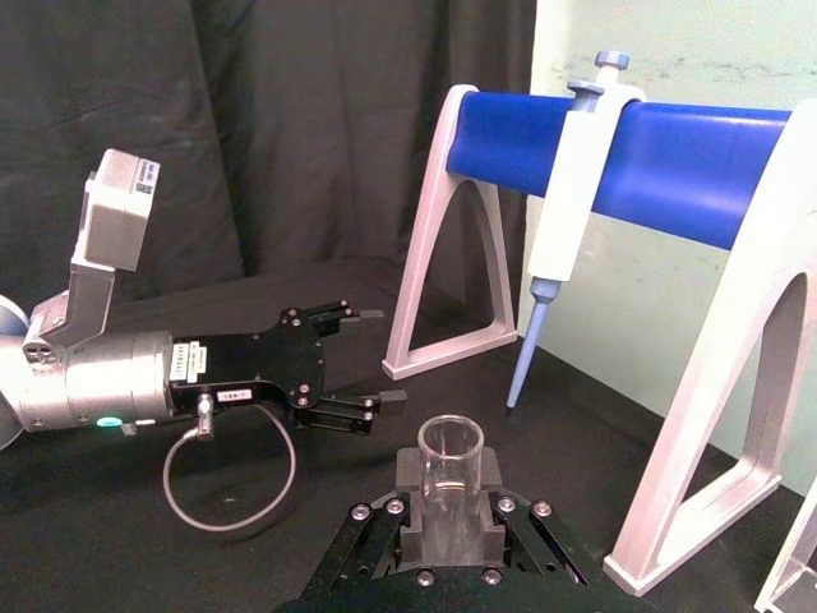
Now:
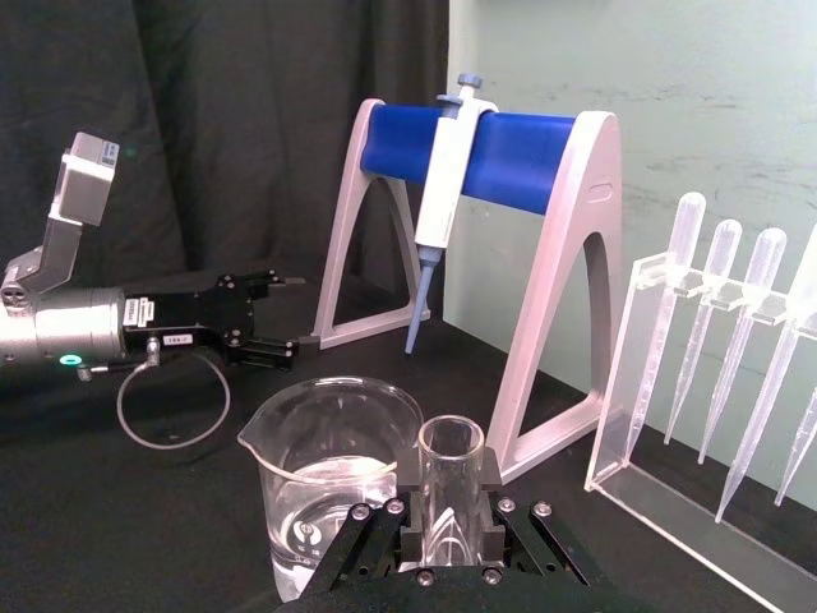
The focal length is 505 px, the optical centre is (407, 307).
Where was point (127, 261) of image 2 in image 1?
[181, 267]
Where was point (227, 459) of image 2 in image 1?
[292, 535]
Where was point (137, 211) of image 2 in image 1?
[191, 213]
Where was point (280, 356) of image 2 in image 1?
[357, 420]
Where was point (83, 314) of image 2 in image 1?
[122, 369]
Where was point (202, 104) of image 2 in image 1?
[260, 93]
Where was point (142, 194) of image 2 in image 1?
[196, 195]
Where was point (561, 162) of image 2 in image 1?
[762, 177]
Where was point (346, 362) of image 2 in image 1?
[426, 403]
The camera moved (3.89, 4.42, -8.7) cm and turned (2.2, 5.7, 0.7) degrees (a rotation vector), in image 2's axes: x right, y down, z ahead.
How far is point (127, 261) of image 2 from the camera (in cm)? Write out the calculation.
Same point in image 1: (181, 267)
Lens distortion: small
Without the rotation = (181, 267) rotated by (-2.2, -5.7, -0.7) degrees = (118, 288)
Shift in y = 288 − 261 = 27 px
Pixels from centre = 288 − 307 = -19 px
Depth = (focal length × move down − pixels from centre × move ahead) ÷ shift = (505 × 4.42 − (-19) × (-8.7)) ÷ 27 = (2232.1 − 165.3) ÷ 27 = 2066.8 ÷ 27 = 76.5 cm
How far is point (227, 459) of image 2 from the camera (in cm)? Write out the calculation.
Same point in image 1: (292, 535)
Lens distortion: small
Without the rotation = (292, 535) rotated by (-2.2, -5.7, -0.7) degrees = (238, 567)
Shift in y = 567 − 459 = 108 px
Pixels from centre = 567 − 307 = 260 px
Depth = (focal length × move down − pixels from centre × move ahead) ÷ shift = (505 × 4.42 − 260 × (-8.7)) ÷ 108 = (2232.1 − (-2262)) ÷ 108 = 4494.1 ÷ 108 = 41.6 cm
